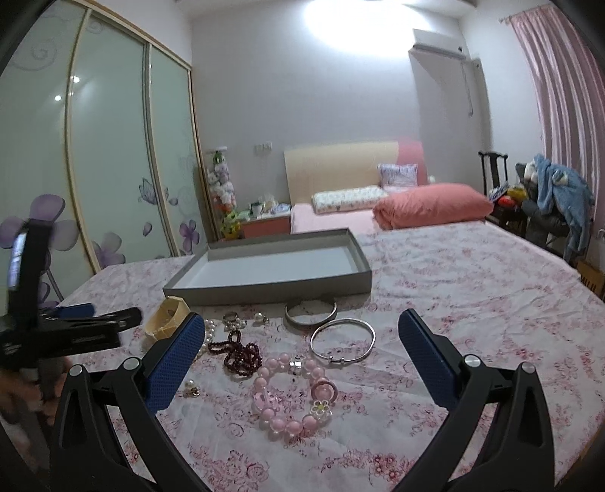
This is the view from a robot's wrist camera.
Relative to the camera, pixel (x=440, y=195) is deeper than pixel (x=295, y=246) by sixty-six centimetres.
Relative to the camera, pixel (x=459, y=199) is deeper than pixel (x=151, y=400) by one hundred six centimetres.
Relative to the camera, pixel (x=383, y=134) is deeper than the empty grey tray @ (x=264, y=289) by one hundred eighty-one centimetres.
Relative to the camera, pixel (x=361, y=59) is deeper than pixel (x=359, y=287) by one hundred fifty-three centimetres.
